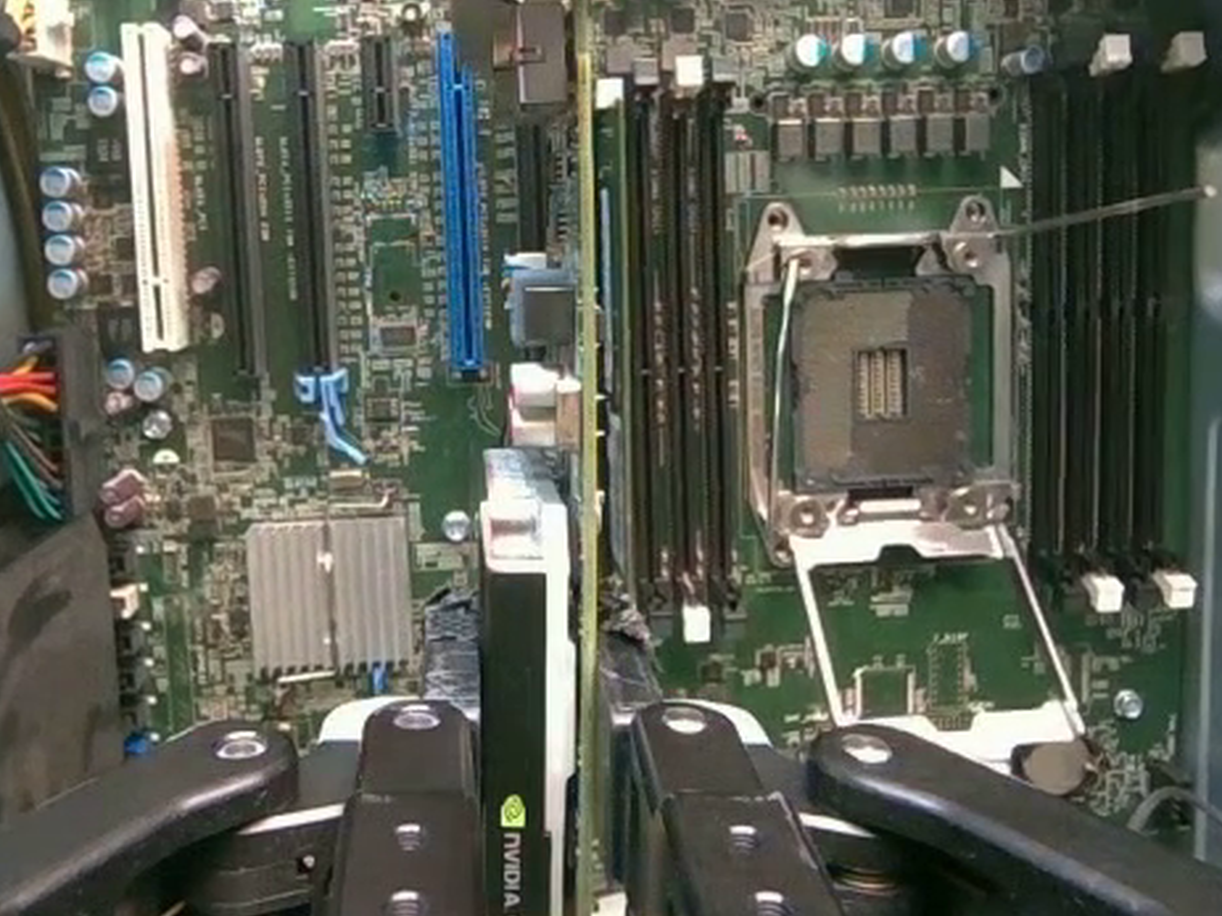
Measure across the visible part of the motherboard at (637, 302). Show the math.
Physical span ≈ 31.2 cm
Edge pixels: (74, 317), (1182, 288)
Span in pixels = √((1182 - 74)² + (317 - 288)²) = 1108 px
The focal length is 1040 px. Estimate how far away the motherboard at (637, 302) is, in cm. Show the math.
Depth = focal length · physical span / span in pixels = 1040 · 31.2 / 1108 = 29.3 cm
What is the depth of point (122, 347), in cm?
28.6
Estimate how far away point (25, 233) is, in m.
0.282
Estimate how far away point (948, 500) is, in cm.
29.4
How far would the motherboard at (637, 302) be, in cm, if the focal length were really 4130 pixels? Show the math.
Depth = focal length · physical span / span in pixels = 4130 · 31.2 / 1108 = 116.3 cm
